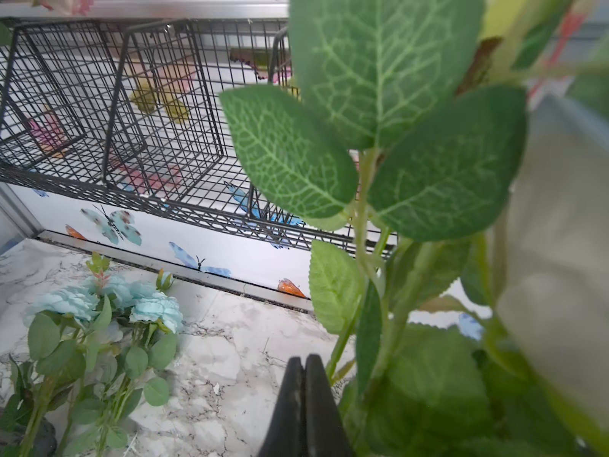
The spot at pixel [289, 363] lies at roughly ninety-five millimetres from the camera.
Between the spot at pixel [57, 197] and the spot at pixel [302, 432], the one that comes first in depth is the spot at pixel [302, 432].
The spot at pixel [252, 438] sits three hundred twenty-nine millimetres from the camera.
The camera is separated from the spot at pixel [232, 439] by three hundred twenty-eight millimetres.
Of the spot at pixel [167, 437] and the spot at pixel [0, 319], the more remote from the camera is the spot at pixel [0, 319].
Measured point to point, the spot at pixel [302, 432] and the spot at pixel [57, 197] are seven hundred eight millimetres apart.
